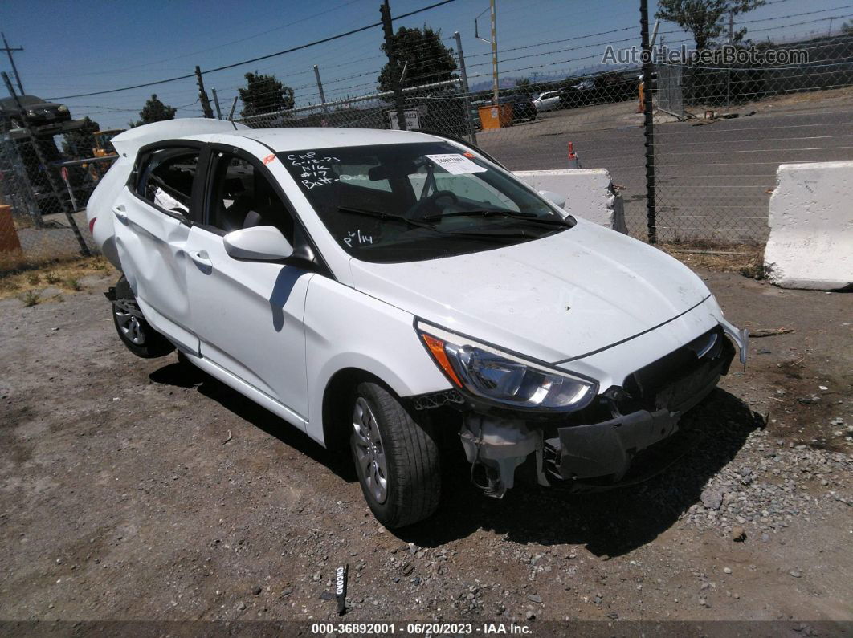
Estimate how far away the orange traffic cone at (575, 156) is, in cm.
895.3
